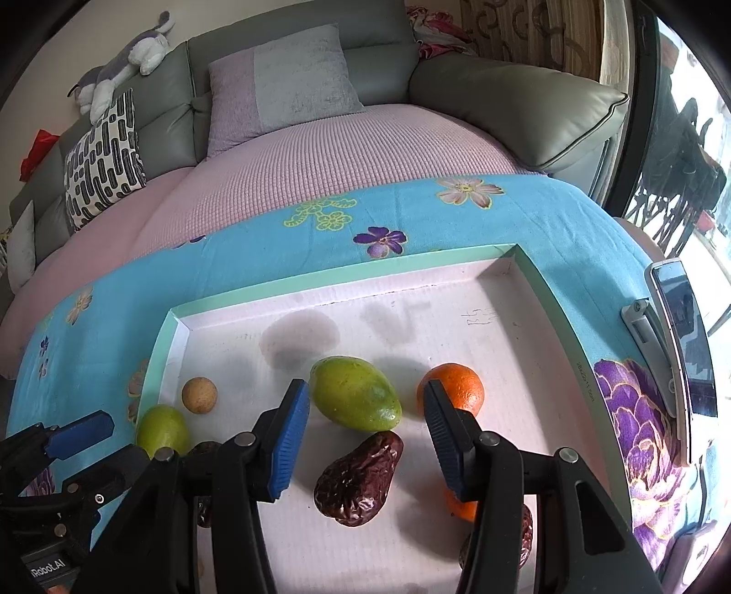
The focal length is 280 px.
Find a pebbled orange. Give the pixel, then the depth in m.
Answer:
(457, 388), 0.132 m

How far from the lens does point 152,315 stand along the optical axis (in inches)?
9.55

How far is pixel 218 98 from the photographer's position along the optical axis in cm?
50.2

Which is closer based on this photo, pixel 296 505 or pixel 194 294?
pixel 296 505

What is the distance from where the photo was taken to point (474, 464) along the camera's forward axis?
0.065m

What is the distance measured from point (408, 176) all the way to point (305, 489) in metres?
0.375

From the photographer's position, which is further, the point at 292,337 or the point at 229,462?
the point at 292,337

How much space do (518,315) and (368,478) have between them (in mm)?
152

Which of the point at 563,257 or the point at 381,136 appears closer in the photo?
the point at 563,257

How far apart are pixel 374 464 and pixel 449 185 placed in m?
0.307

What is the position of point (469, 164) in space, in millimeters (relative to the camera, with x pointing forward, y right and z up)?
(360, 160, 228)

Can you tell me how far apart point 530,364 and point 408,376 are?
0.084 m

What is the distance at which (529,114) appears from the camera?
31.9 cm

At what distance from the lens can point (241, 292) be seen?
0.199m

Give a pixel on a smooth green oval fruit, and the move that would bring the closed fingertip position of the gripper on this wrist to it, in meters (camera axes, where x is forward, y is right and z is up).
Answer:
(354, 394), offset (0.004, -0.006, -0.002)

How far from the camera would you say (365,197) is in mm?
302

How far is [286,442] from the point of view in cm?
8.4

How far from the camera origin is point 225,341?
0.675 feet

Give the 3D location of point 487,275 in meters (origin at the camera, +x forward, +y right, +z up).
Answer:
(0.208, 0.099, 0.031)
